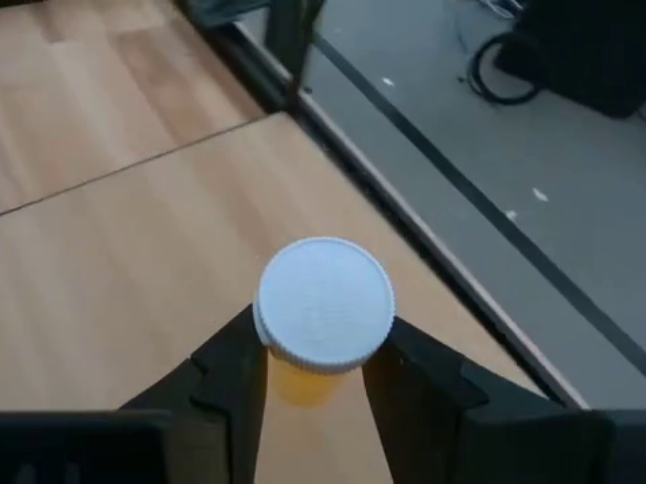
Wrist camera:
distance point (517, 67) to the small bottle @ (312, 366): 7ft
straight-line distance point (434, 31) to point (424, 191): 3ft
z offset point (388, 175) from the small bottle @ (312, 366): 5ft
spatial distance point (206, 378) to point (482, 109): 6ft
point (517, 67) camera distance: 6ft
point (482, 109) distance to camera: 6ft
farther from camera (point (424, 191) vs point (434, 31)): point (434, 31)
